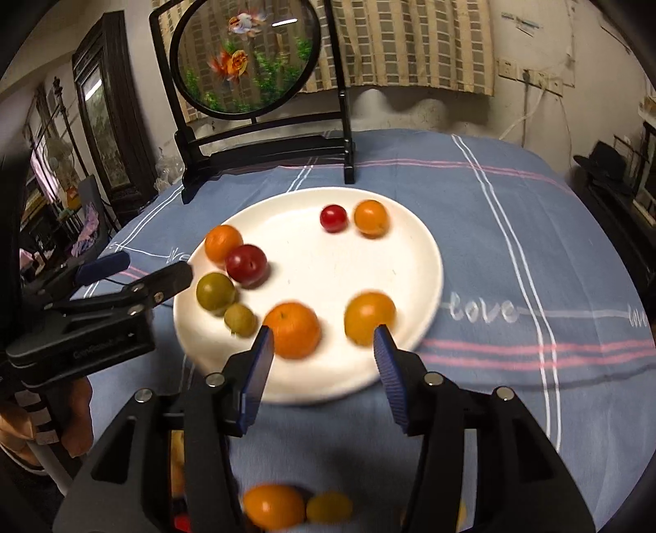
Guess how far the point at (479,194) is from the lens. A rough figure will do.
0.29 metres.

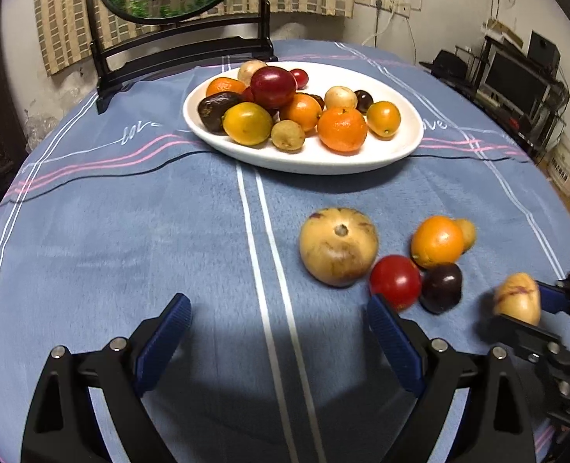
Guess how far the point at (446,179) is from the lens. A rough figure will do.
0.20 metres.

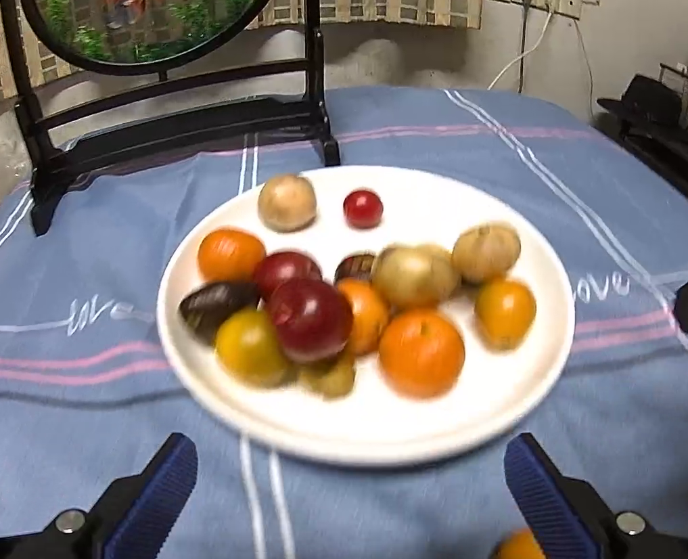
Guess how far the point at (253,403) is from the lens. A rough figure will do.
0.20 metres.

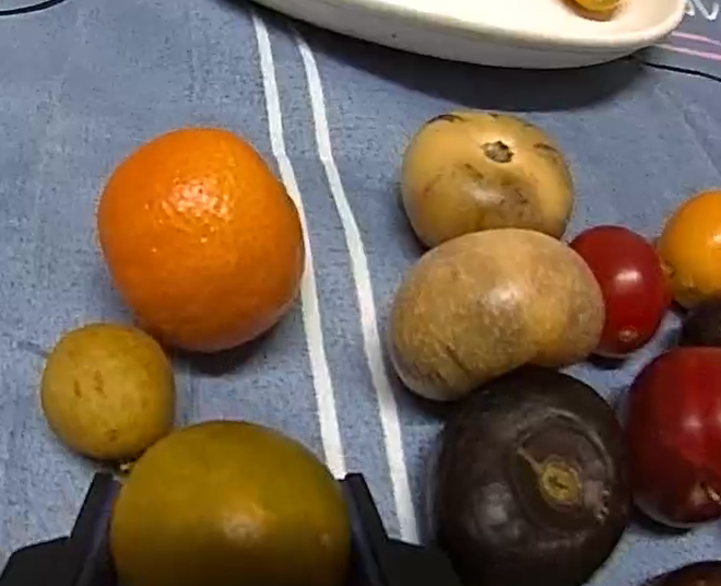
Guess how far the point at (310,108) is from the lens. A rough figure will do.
0.19 metres.

